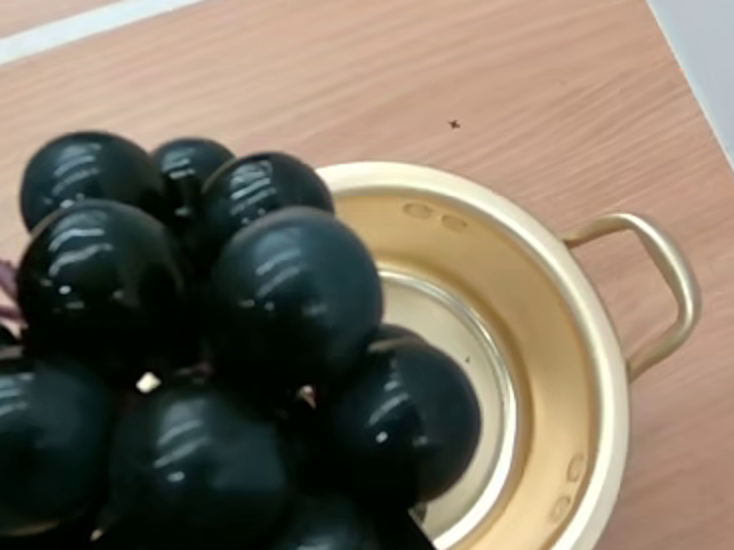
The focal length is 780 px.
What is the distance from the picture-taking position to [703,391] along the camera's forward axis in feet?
1.121

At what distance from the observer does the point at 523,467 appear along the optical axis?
0.257 meters

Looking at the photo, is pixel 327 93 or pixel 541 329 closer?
pixel 541 329

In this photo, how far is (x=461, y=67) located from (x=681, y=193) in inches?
4.72

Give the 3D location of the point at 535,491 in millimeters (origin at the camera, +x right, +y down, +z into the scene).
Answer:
(56, 72, 256)

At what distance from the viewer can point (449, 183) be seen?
10.90 inches

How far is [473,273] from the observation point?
274mm

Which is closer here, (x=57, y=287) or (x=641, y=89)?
(x=57, y=287)

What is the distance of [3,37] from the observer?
35.9 cm

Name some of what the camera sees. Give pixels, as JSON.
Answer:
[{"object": "loop handle", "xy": [663, 283]}]

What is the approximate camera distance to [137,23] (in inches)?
14.43

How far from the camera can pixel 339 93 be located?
0.366 m

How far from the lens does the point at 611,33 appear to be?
385 millimetres

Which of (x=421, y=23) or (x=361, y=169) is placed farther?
(x=421, y=23)

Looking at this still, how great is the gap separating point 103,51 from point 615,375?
26.8 cm

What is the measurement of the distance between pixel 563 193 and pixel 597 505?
0.159m

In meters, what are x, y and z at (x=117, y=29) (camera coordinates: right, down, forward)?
(-0.117, -0.115, 0.365)
